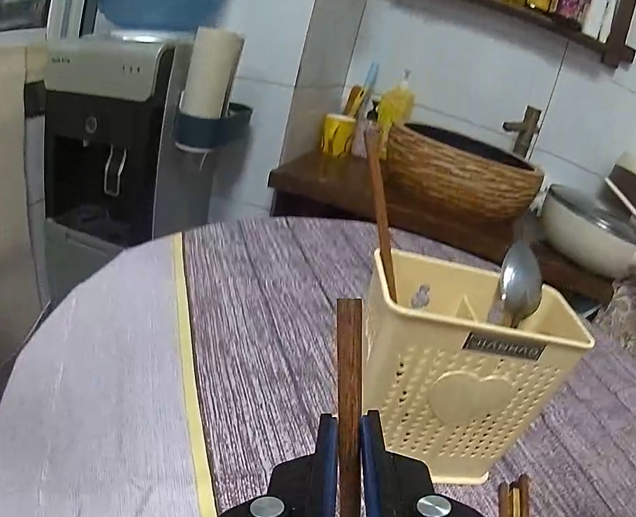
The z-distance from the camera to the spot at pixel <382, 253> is 26.2 cm.
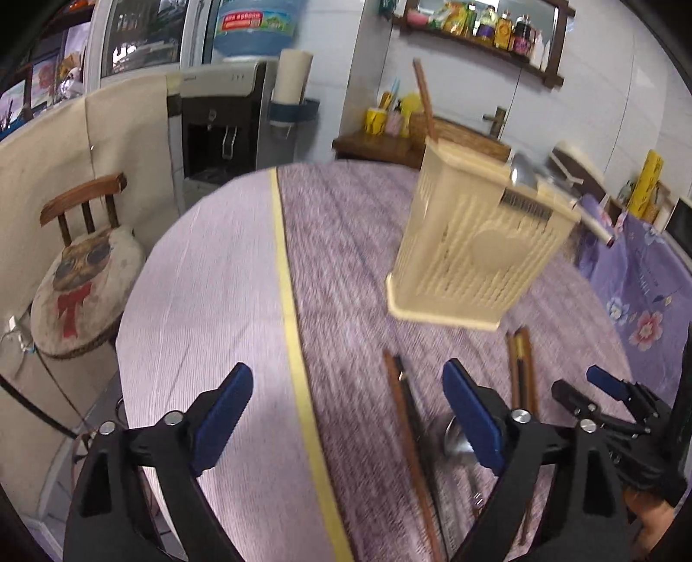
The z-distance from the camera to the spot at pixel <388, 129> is 94.6 cm.
